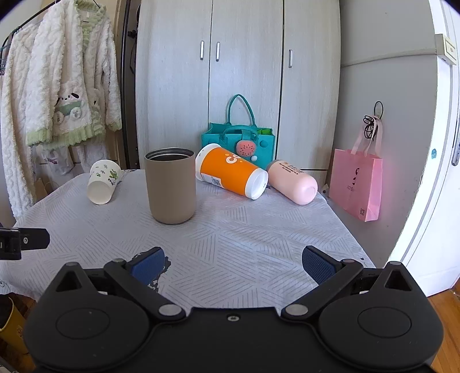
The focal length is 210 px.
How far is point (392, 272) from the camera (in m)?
0.067
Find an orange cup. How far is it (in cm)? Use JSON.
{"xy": [231, 171], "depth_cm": 38.8}
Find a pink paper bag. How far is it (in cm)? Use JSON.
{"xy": [356, 184], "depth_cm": 78.5}
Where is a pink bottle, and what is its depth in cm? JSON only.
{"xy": [293, 181], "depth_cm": 37.8}
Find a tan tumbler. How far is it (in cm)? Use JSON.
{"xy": [170, 185], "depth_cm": 27.8}
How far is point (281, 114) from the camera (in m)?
0.974
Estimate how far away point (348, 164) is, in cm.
84.7
